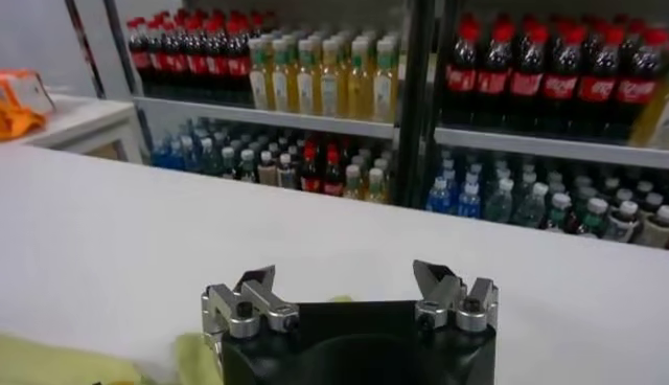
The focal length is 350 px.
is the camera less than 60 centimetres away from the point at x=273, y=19 No.
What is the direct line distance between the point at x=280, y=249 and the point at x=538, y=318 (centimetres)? 25.4 centimetres.
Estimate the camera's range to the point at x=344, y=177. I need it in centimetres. 105.6 centimetres.
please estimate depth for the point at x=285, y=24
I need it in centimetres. 114.8 centimetres.
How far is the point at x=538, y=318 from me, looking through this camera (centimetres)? 29.8 centimetres.
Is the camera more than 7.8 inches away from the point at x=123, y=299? Yes.
